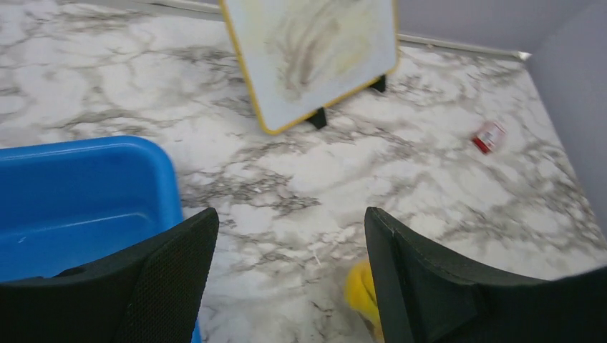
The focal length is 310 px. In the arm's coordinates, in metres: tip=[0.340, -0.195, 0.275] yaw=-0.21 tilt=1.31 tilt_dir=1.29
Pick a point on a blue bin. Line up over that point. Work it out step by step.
Blue bin: at (89, 194)
Where the gripper would land: (239, 275)
Offset right in the image ≈ -0.164 m
Offset up in the image ≈ 0.069 m
Image right, in the arm's axes = (cos(yaw), sin(yaw)) = (cos(-0.21), sin(-0.21)) = (0.978, -0.208)
Image up, in the arm's axes = (-sin(yaw), cos(yaw)) = (0.208, 0.978)
Move = offset right · image right + offset up · image up = -0.164 · (0.978, -0.208) + 0.069 · (0.208, 0.978) = (-0.146, 0.102) m
Goal = tip + move = (0.340, -0.195) + (-0.146, 0.102) = (0.194, -0.093) m
Distance to move = √((-0.146)² + 0.102²) = 0.178 m
Lined up before the move (within 0.02 m)? 0.178 ≥ 0.02, so no
